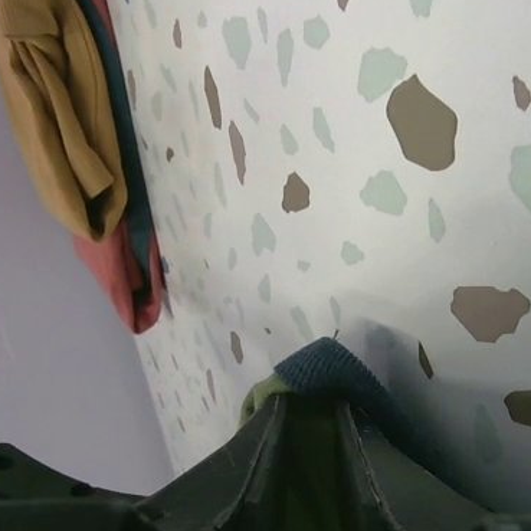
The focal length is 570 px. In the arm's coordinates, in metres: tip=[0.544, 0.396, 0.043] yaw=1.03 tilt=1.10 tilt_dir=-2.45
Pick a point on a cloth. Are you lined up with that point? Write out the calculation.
Cloth: at (46, 55)
Spot straight below the gripper: (373, 383)
Error right in the picture: about -0.238 m
Error up in the picture: about 0.061 m
Picture right, in the arm's axes = (cos(yaw), sin(yaw)) = (cos(1.03), sin(1.03)) = (0.515, 0.857)
Picture up, in the arm's axes = (-sin(yaw), cos(yaw)) = (-0.857, 0.515)
Move = error right * picture right + error up * picture up = -0.238 * (0.515, 0.857) + 0.061 * (-0.857, 0.515) = (-0.175, -0.173) m
Goal = tip + move = (0.544, 0.396) + (-0.175, -0.173) = (0.369, 0.223) m
Distance to move = sqrt((-0.175)^2 + (-0.173)^2) = 0.246 m
Lined up (within 0.02 m)? 0.246 >= 0.02, so no
